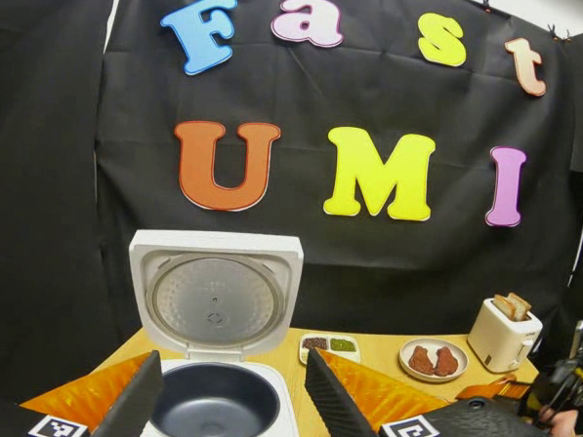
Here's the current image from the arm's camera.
the surface at <474, 146> distance from lens = 852mm
the surface at <255, 11> distance from lens = 781mm
the surface at <122, 279> distance from lens = 916mm
the surface at <244, 422> distance from lens = 394mm
